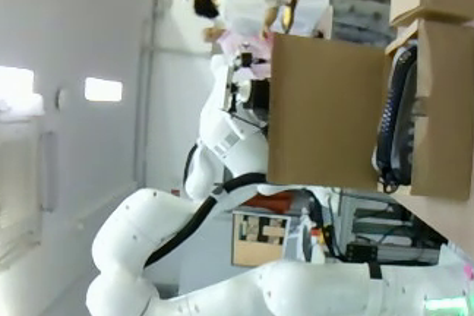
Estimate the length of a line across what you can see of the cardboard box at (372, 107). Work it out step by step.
Physical size ≈ 25.2 cm
Opposite edges: (368, 189), (375, 49)
Size in the image = √((375 - 368)² + (189 - 49)²) = 140 px
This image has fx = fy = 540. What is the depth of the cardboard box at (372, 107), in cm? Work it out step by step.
Distance = focal length × physical size / size in the image = 540 × 25.2 / 140 = 97.2 cm
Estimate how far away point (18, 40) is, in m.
2.834
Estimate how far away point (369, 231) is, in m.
2.522
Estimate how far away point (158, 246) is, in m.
0.969
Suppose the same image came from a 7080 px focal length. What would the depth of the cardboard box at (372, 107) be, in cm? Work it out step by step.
Distance = focal length × physical size / size in the image = 7080 × 25.2 / 140 = 1274.4 cm
